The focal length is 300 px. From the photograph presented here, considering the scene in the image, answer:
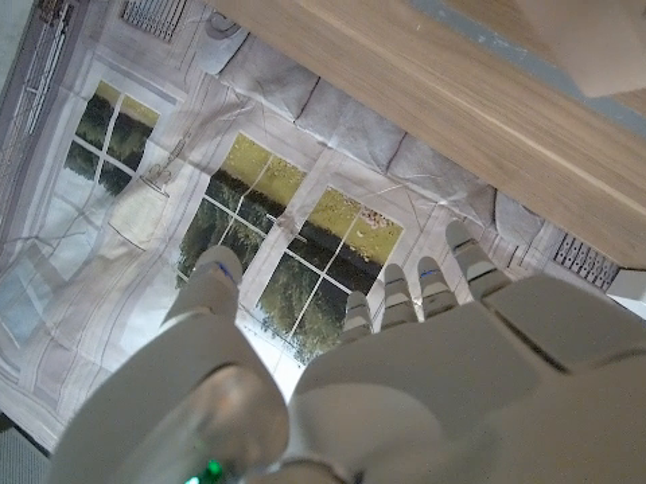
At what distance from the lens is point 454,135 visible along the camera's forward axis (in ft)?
1.313

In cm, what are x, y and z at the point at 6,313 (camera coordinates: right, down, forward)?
(-63.6, 13.6, 68.1)

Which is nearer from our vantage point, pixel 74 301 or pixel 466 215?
pixel 466 215

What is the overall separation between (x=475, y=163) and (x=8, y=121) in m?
0.964

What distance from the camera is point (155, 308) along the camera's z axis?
553 mm

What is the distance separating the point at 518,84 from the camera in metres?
0.244

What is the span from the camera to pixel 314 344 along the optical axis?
1.515 ft

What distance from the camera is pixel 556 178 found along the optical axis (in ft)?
1.071

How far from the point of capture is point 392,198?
488mm

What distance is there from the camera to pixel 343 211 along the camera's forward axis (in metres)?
0.497

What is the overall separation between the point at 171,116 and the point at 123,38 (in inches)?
7.46

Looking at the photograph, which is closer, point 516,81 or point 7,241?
point 516,81

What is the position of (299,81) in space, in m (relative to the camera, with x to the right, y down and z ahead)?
(-0.039, -0.268, 0.559)

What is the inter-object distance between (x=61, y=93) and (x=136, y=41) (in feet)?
0.669

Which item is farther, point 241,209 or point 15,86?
point 15,86

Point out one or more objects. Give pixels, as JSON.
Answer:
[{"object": "window-print backdrop", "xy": [264, 227]}]

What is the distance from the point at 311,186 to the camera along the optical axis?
0.524 meters

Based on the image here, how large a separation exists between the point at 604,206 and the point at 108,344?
78.3 cm
